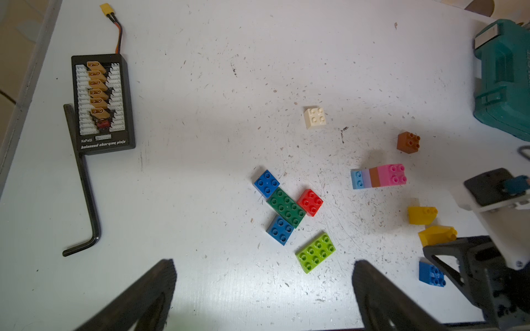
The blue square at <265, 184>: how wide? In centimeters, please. 3.2 centimeters
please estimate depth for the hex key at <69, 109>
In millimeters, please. 276 millimeters
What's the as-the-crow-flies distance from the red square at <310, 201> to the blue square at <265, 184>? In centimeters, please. 7.9 centimeters
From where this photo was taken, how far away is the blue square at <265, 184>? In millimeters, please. 298 millimeters
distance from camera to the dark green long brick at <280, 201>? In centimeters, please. 30.6 centimeters
